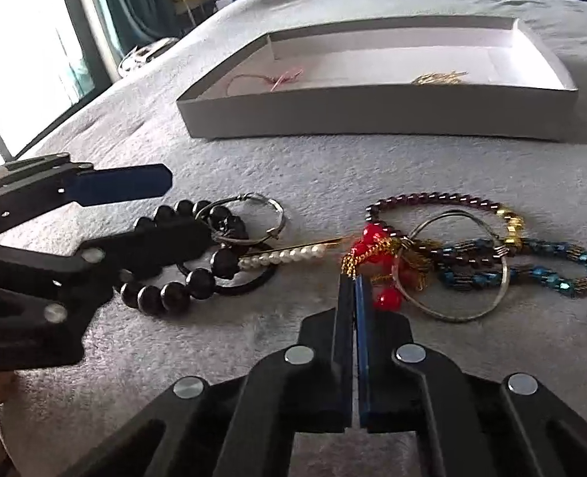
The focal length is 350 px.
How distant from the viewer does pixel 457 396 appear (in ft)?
0.203

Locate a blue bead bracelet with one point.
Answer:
(550,275)

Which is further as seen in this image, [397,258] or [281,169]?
[281,169]

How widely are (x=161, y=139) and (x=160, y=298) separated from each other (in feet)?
0.654

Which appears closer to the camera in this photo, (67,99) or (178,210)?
(178,210)

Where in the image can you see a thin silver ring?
(455, 312)

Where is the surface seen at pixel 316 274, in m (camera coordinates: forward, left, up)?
(0.157, -0.010, -0.016)

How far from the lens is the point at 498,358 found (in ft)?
0.347

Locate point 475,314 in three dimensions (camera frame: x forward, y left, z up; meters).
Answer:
(0.120, -0.068, -0.031)

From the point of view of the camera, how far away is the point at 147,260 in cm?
12.3

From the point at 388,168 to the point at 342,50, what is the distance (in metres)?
0.231

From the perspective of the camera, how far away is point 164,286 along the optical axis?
0.161m

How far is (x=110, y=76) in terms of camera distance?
5.966ft

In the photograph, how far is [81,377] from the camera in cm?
14.2

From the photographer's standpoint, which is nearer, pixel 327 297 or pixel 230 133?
pixel 327 297

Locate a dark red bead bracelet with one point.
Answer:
(435, 201)

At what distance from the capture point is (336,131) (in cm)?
23.0

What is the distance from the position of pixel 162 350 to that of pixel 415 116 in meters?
0.192

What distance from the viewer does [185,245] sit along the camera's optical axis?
13.2 cm

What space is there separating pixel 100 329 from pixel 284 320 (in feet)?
0.334
